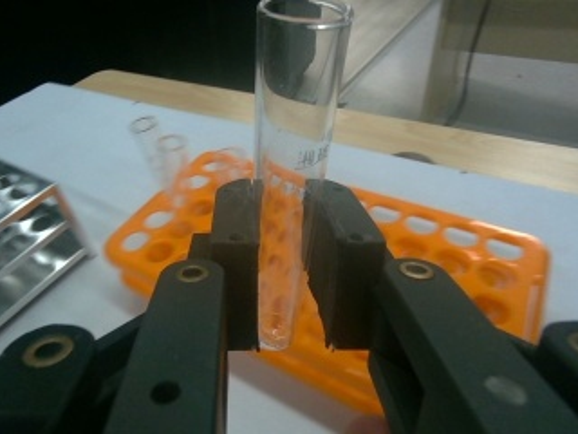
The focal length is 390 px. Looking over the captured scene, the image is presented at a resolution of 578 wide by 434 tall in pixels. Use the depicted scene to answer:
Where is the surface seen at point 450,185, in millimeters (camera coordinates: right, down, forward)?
(135, -27, 344)

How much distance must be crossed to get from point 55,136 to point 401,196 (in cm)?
40.4

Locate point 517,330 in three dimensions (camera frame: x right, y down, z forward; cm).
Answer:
(10.4, 5.2, 19.0)

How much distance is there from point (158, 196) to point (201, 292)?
0.232 metres

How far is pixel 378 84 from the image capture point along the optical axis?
6.372 feet

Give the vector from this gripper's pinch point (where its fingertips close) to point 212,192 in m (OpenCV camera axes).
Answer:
(-0.054, -0.024, 0.167)

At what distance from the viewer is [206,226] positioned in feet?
0.831

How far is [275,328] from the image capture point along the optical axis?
99mm

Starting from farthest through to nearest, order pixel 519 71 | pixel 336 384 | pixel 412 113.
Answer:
1. pixel 519 71
2. pixel 412 113
3. pixel 336 384

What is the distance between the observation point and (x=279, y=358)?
21.4 cm

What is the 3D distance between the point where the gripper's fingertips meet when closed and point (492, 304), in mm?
144

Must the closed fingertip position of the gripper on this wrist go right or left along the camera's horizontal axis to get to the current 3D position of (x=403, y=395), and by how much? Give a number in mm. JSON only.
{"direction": "right", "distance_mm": 21}

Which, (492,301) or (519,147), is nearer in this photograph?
(492,301)

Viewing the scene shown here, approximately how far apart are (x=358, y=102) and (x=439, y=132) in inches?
57.39

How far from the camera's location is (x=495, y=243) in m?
0.254

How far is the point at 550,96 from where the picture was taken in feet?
5.755

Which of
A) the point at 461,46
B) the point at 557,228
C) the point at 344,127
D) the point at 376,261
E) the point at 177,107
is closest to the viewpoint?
the point at 376,261

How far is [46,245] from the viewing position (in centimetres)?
26.8

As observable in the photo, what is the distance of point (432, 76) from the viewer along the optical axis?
1481 millimetres

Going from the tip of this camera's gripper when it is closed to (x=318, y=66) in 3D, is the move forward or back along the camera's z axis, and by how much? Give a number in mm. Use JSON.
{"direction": "back", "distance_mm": 48}

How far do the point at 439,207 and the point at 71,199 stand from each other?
0.333 metres

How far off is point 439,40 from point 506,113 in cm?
50.4

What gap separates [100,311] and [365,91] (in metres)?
1.827

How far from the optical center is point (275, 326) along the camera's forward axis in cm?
9.8

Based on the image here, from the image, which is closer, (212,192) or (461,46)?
(212,192)

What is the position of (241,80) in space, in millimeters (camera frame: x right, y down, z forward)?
(-191, -538, 1534)

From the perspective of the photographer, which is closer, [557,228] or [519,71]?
[557,228]
